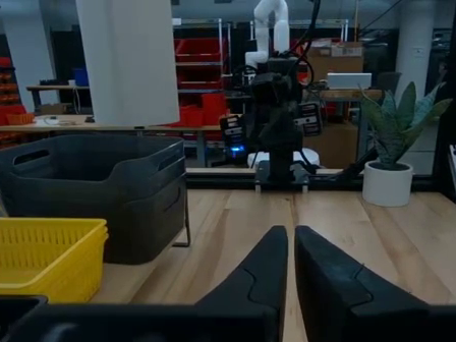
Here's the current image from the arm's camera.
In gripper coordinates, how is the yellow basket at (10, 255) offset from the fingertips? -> 11.2 in to the left / 5.3 in down / 8.1 in forward
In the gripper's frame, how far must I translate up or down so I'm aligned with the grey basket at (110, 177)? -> 2.3 in down
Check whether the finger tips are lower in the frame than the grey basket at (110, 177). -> Yes
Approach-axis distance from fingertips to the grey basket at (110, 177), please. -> 9.7 in
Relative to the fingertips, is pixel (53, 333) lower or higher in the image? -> Lower
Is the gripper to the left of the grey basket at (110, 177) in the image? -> No
